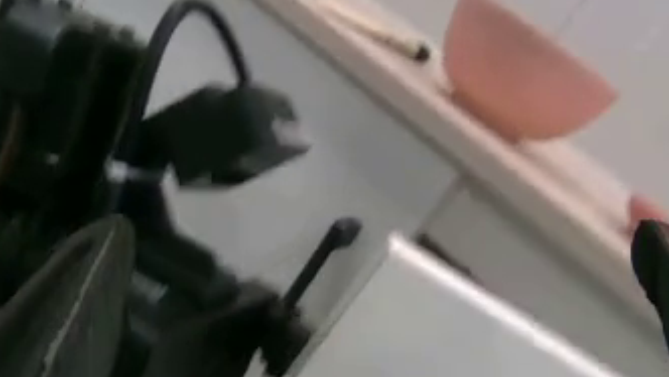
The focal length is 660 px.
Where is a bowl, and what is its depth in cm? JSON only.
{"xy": [526, 67], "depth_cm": 45.9}
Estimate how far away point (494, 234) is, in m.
0.42
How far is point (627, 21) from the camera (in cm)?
89.4
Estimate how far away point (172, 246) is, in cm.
24.9
